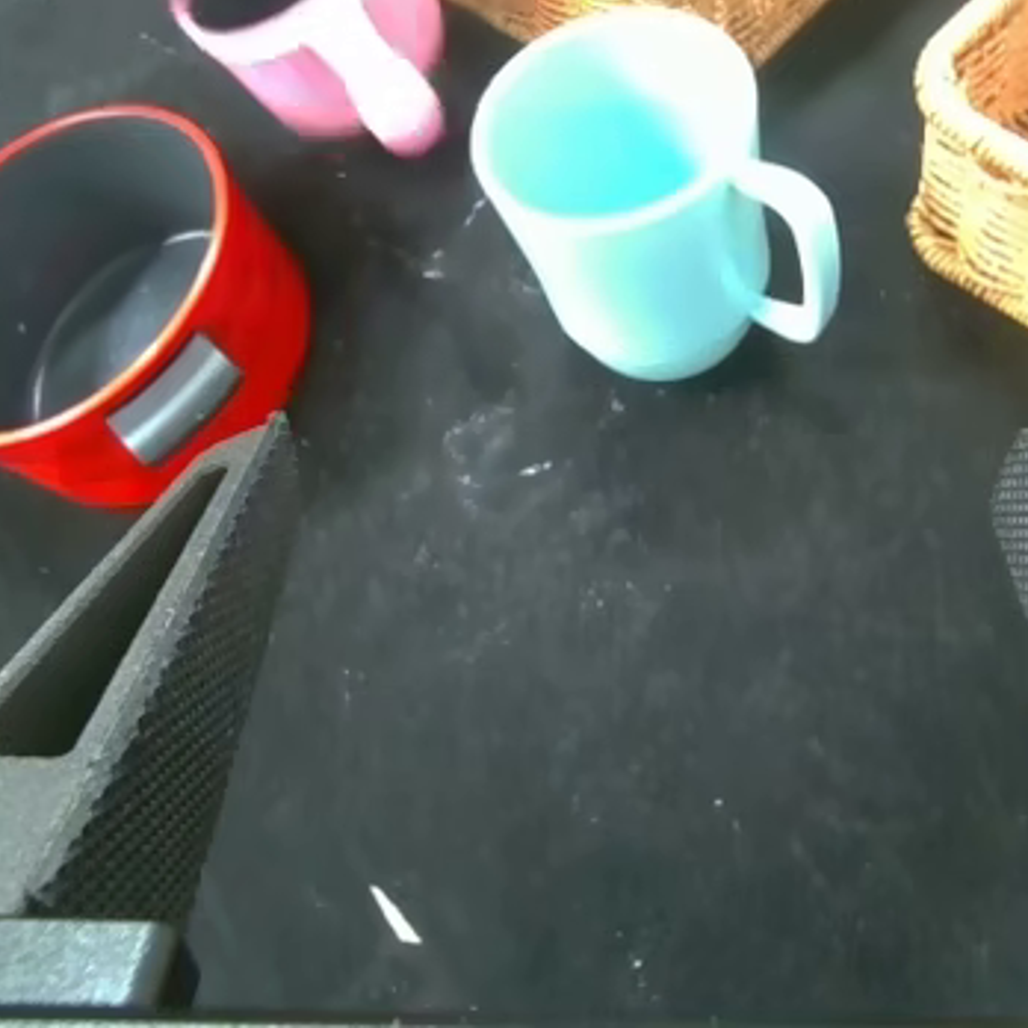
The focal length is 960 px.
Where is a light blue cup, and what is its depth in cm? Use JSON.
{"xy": [624, 175], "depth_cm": 30.7}
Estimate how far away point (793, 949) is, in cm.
25.9
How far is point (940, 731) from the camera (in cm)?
27.0
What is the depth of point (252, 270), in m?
0.346
